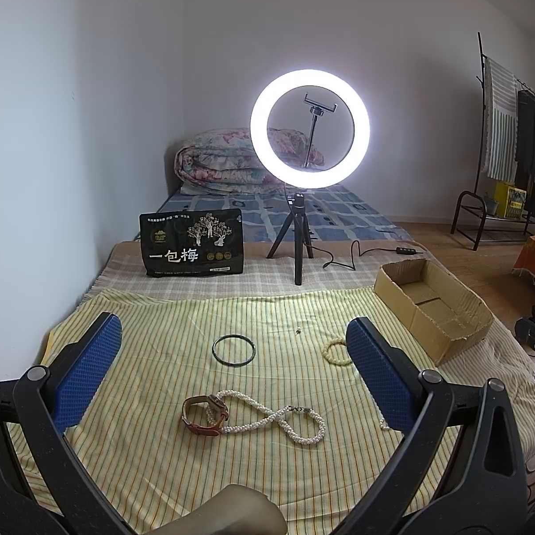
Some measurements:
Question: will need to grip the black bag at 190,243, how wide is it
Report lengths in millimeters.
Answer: approximately 149 millimeters

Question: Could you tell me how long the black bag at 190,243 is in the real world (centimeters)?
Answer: approximately 23.6 centimeters

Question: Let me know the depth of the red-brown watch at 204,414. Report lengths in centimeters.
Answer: approximately 30.8 centimeters

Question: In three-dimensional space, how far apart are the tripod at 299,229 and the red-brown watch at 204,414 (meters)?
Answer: approximately 0.441 meters

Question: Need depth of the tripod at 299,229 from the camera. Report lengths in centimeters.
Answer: approximately 61.3 centimeters

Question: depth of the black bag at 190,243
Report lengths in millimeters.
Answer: approximately 616 millimeters

